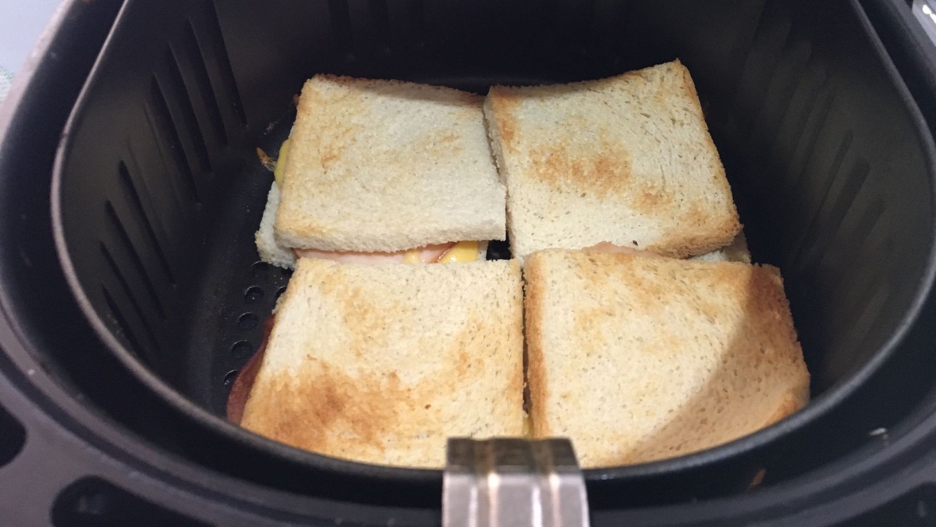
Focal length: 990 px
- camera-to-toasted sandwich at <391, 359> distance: 34.8 cm.
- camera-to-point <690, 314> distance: 35.5 cm.
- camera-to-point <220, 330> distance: 38.4 cm.
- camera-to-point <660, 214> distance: 38.9 cm.
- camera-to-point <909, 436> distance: 24.8 cm.
